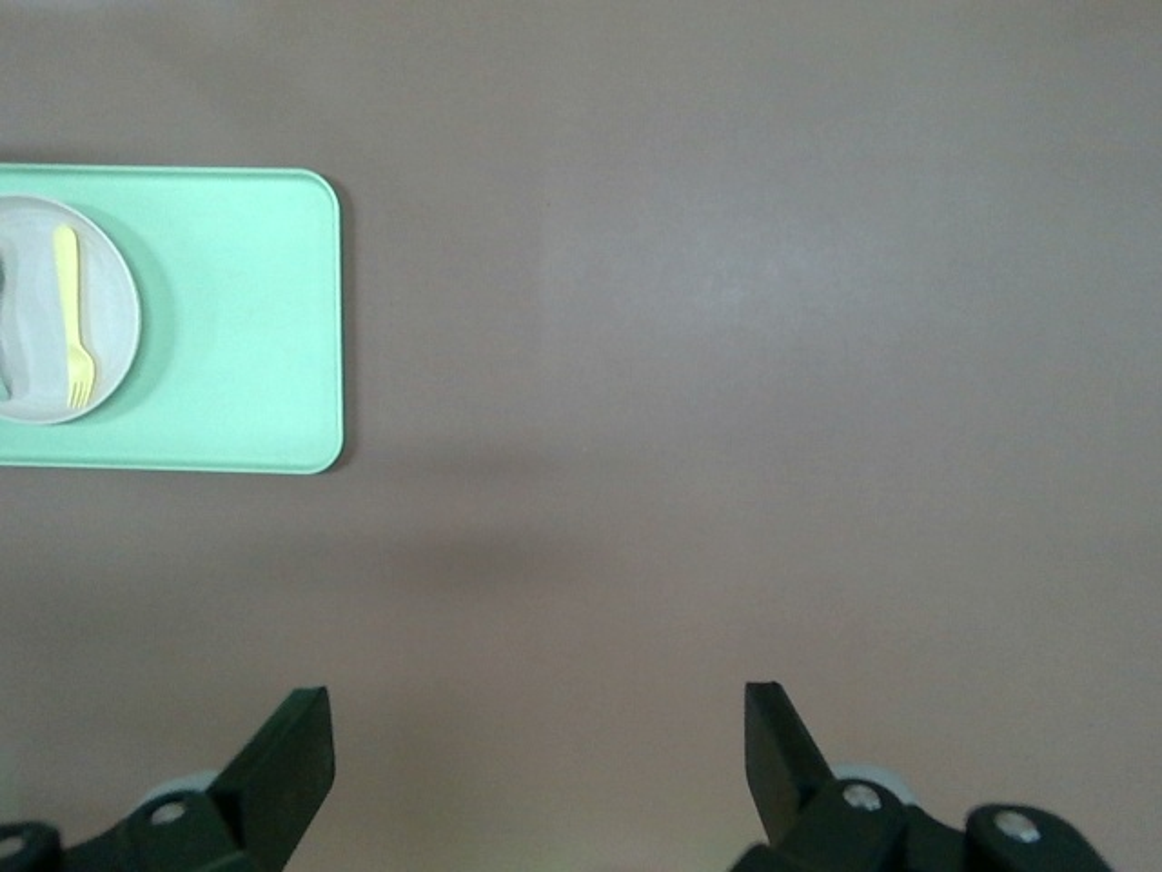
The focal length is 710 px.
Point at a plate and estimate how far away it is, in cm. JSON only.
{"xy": [33, 373], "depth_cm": 63.0}
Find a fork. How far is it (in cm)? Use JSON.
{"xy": [66, 246], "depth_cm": 61.1}
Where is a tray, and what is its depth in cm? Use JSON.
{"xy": [231, 389], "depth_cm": 63.2}
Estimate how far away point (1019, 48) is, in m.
0.575
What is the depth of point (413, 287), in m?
0.618
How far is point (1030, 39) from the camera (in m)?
0.574
